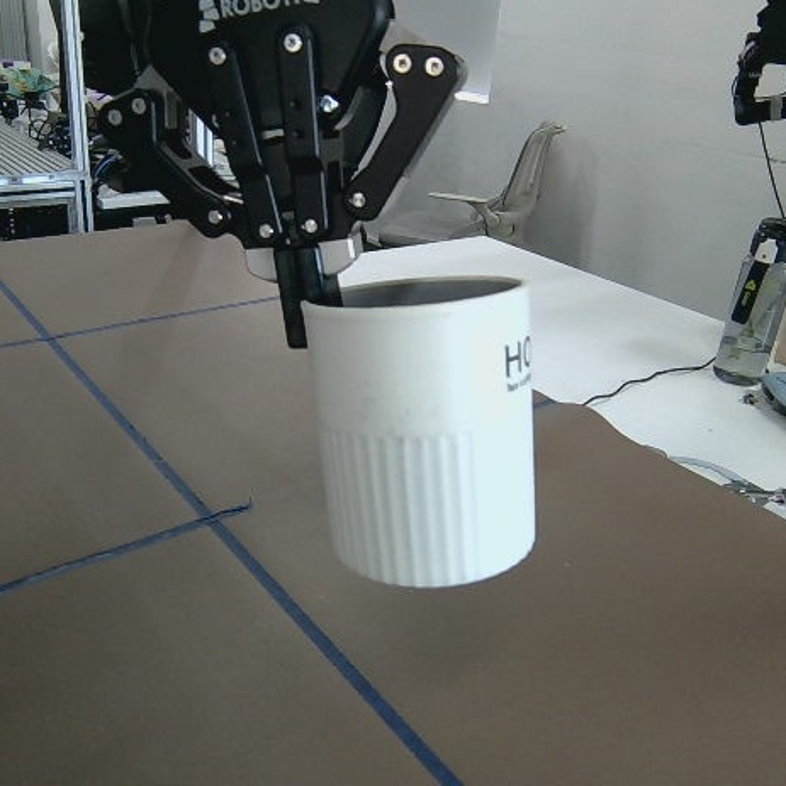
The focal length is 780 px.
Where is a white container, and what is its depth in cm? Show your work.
Pixel: (420, 360)
Endpoints: (320, 443), (532, 422)
Size in the image = sqrt((532 - 320)^2 + (443 - 422)^2) = 213 px
Actual size: about 7.6 cm
Distance from the camera = focal length * actual size / size in the image = 780 * 7.6 / 213 = 27.8 cm
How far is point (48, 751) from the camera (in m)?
0.412
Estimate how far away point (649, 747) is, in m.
0.438
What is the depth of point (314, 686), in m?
0.463
